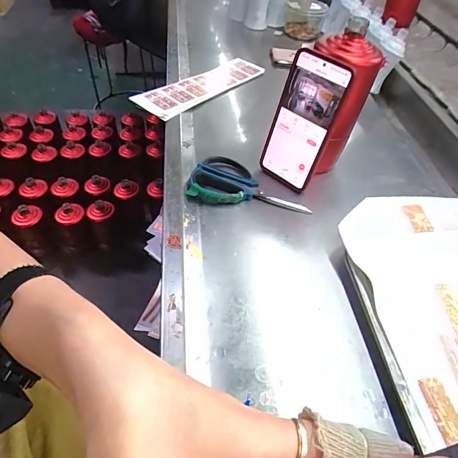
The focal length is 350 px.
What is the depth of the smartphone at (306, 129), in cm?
45.7
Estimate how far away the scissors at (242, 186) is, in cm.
48.5
